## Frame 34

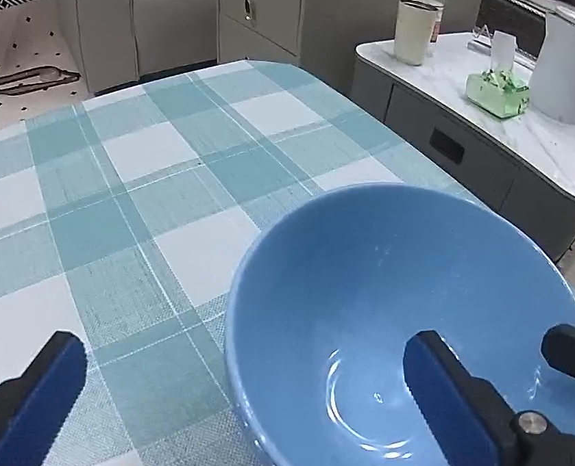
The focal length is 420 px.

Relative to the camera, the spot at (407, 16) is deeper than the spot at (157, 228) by 42.0 cm.
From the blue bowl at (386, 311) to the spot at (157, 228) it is 18.7 cm.
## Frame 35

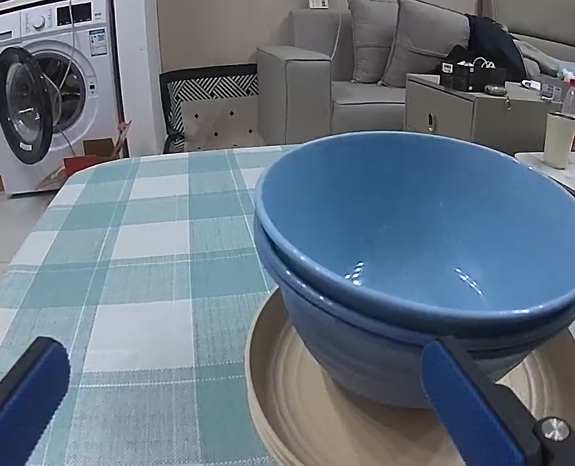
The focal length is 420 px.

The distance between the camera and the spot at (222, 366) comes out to 25.9 cm.
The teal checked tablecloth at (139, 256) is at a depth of 37.6 cm.
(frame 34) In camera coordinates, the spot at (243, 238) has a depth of 32.0 cm.
